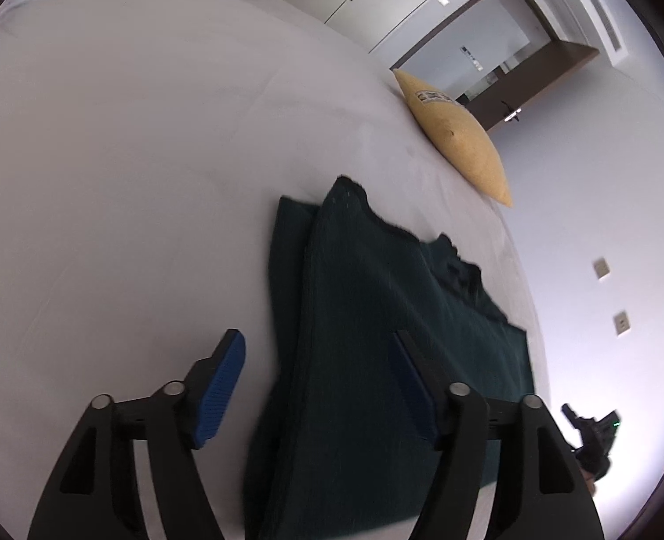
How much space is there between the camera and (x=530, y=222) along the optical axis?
1.623 metres

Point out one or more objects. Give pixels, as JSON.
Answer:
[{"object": "doorway", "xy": [491, 60]}, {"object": "white bed sheet", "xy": [127, 179]}, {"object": "yellow cushion", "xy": [456, 130]}, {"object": "dark green garment", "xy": [368, 333]}]

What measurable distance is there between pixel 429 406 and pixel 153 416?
85 mm

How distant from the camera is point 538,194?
1590 millimetres

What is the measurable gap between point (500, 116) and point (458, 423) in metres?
2.757

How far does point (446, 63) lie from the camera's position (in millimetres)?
2761

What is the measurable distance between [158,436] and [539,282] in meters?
2.026

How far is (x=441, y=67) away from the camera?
2817 millimetres

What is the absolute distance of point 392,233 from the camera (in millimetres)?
251

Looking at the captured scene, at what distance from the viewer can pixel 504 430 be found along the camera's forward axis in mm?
64

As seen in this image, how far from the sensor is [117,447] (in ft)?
0.155

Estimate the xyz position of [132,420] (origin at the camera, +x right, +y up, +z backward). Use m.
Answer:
(-0.060, -0.047, -0.057)

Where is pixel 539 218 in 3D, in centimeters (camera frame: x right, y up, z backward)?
(154.8, 37.3, -155.0)

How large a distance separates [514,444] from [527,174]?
241.1cm

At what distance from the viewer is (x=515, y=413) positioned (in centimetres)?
6.7
